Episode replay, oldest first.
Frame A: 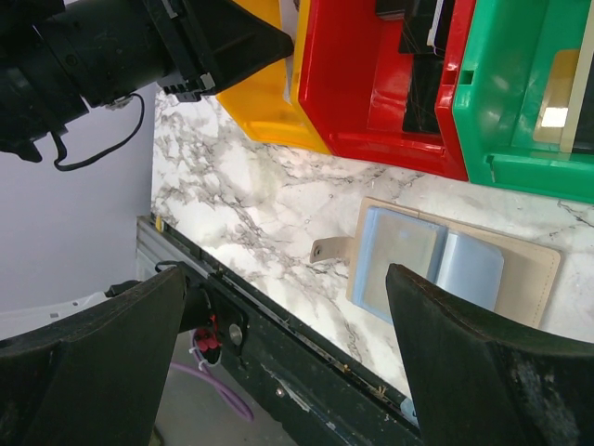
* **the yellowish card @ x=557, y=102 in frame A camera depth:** 22 cm
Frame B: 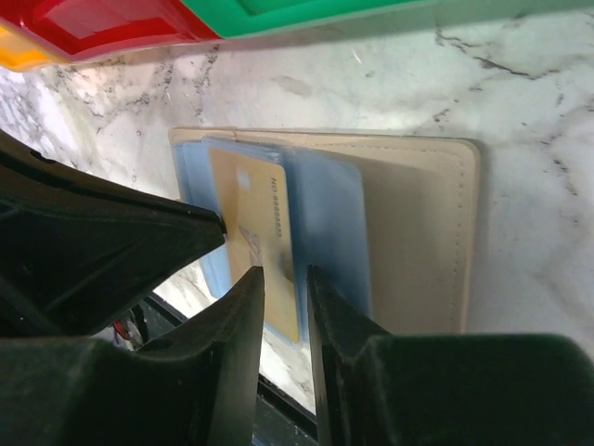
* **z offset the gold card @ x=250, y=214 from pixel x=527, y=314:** 6 cm
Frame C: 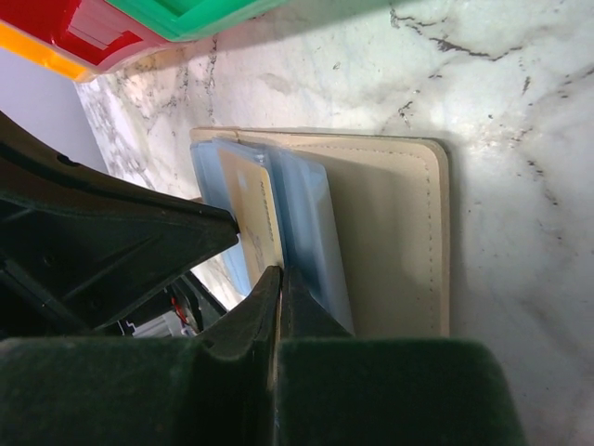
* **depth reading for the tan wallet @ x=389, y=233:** 10 cm
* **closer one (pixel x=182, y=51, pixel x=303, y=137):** pixel x=303, y=137
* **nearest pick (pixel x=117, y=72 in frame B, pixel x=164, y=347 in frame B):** pixel x=164, y=347 in frame B
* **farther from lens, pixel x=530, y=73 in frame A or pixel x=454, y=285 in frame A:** pixel x=454, y=285 in frame A
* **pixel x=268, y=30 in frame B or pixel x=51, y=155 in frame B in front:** pixel x=268, y=30 in frame B
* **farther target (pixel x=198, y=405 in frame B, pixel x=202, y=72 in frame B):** pixel x=202, y=72 in frame B
